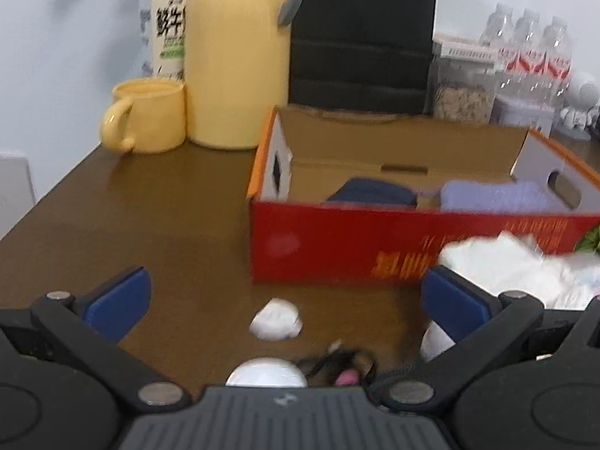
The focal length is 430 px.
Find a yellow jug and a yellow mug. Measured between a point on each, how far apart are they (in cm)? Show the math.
Yellow jug: at (240, 12), depth: about 47.8 cm
Yellow mug: at (145, 121), depth: about 50.2 cm
Difference across the image: about 17.3 cm
Depth difference = 50.2 - 47.8 = 2.4 cm
Straight-line distance = sqrt(difference across the image^2 + depth difference^2) = sqrt(17.3^2 + 2.4^2) = 17.5 cm
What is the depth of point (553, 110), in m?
0.630
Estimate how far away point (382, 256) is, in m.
0.286
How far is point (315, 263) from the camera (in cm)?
29.1
